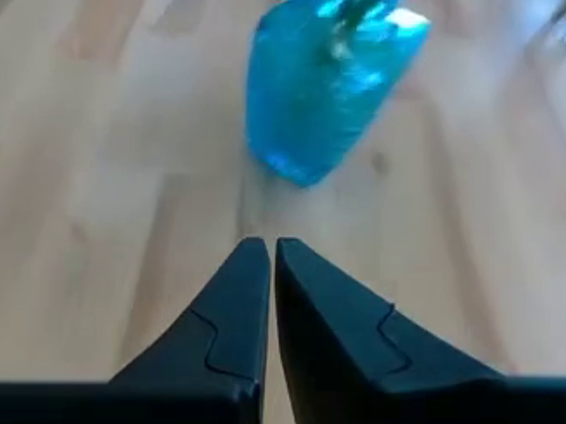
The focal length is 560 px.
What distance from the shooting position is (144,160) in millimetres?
303

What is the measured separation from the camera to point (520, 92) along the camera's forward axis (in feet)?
1.43

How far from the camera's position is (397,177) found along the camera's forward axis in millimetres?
345

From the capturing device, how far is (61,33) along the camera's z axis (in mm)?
350

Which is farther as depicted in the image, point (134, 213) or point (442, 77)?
point (442, 77)

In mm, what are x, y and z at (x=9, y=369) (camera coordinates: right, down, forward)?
(-111, 64, 221)

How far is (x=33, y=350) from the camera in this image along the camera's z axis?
0.749ft

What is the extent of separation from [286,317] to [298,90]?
17.3 cm

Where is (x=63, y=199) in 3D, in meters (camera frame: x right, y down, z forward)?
(-0.111, -0.006, 0.275)

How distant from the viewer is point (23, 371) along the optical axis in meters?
0.22

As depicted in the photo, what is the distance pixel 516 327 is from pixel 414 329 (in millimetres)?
251

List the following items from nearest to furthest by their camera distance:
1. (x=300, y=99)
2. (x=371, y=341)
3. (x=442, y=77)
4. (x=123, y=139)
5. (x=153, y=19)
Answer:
(x=371, y=341) → (x=300, y=99) → (x=123, y=139) → (x=153, y=19) → (x=442, y=77)

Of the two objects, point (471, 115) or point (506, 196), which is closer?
point (506, 196)

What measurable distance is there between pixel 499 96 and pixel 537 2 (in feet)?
0.59

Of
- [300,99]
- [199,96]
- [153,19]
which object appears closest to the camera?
[300,99]

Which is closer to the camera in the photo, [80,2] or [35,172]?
[35,172]

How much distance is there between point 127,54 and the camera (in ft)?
1.16

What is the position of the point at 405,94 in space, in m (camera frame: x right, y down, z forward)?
(0.085, -0.083, 0.399)

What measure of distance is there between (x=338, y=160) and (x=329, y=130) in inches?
1.17

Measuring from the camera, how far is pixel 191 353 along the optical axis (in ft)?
0.21

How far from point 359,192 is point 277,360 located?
0.12 metres

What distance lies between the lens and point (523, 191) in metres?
0.36

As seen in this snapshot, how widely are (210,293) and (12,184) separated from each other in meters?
0.23
